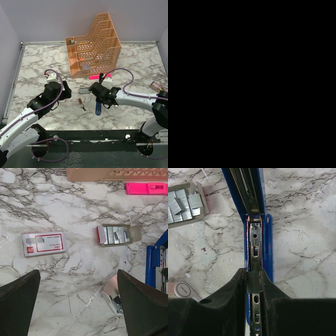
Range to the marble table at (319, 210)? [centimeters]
16.1 cm
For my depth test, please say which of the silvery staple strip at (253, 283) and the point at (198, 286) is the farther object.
The point at (198, 286)
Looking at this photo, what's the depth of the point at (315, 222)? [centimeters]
16.5 cm
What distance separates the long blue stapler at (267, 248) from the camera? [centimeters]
17.3 cm
